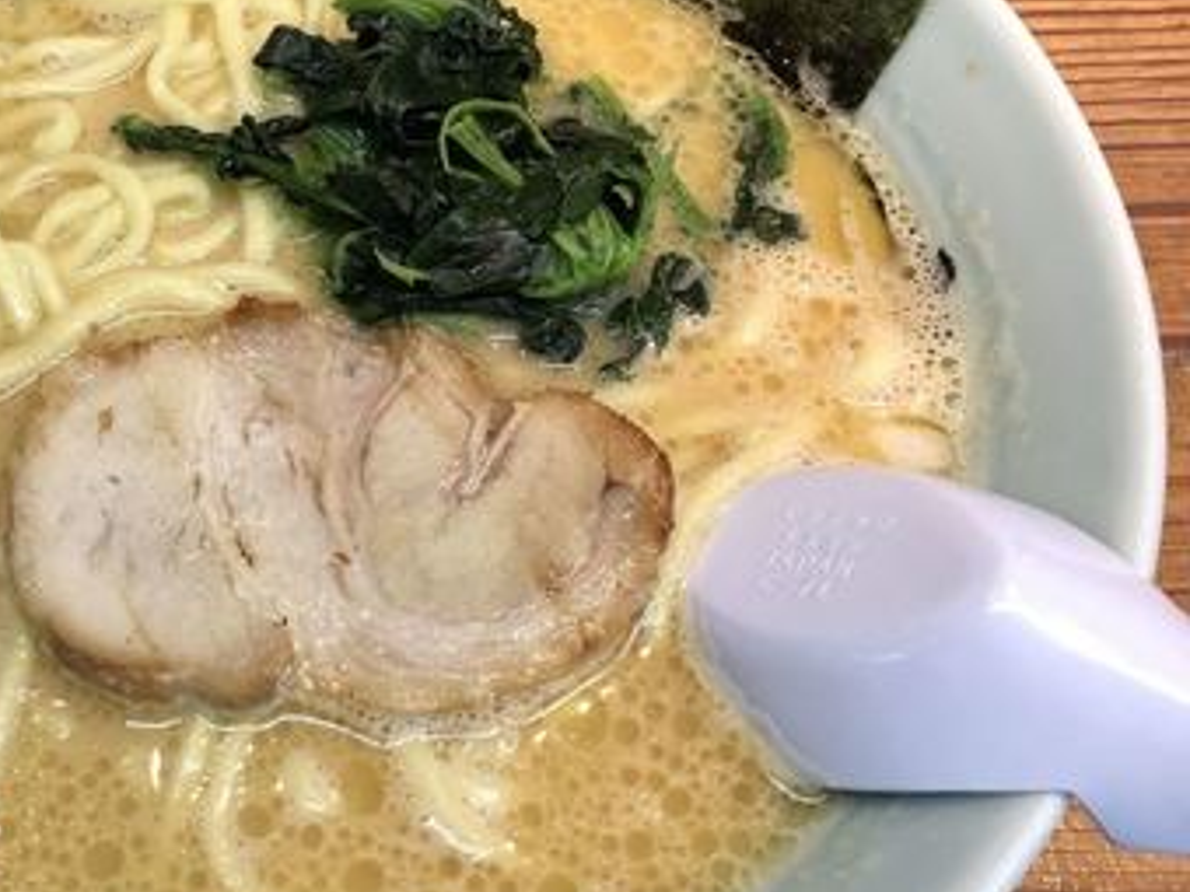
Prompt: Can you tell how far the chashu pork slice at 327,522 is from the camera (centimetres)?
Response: Looks like 32.7 centimetres.

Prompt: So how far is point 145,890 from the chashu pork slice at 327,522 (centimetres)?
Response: Straight line: 4.8 centimetres.

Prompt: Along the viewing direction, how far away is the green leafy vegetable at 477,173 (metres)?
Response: Roughly 0.359 metres from the viewpoint.

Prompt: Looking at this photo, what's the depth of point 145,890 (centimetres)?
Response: I'd estimate 31.4 centimetres.

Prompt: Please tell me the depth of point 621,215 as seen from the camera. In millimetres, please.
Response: Roughly 365 millimetres.

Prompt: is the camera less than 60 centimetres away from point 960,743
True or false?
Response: True

